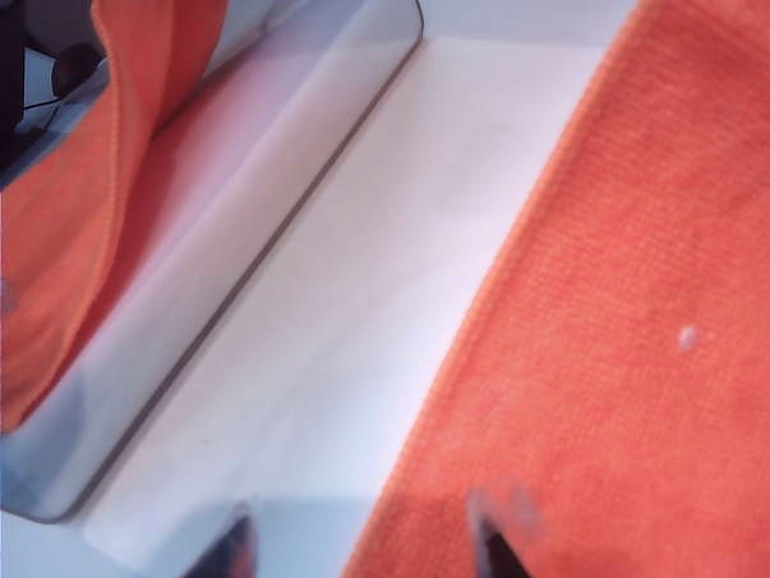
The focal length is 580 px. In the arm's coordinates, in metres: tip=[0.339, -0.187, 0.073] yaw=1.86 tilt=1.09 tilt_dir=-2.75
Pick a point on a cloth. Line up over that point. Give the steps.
Cloth: at (628, 376)
Spot straight below the gripper: (404, 577)
Error right in the picture ≈ 0.054 m
Error up in the picture ≈ 0.044 m
Picture right, in the arm's axes = (cos(yaw), sin(yaw)) = (cos(1.86), sin(1.86)) = (-0.285, 0.958)
Picture up, in the arm's axes = (-sin(yaw), cos(yaw)) = (-0.958, -0.285)
Move = error right × picture right + error up × picture up = 0.054 × (-0.285, 0.958) + 0.044 × (-0.958, -0.285) = (-0.058, 0.039) m
Goal = tip + move = (0.339, -0.187) + (-0.058, 0.039) = (0.281, -0.148) m
Length of the move = √((-0.058)² + 0.039²) = 0.070 m
Lined up already (within 0.02 m)? 0.070 ≥ 0.02, so no
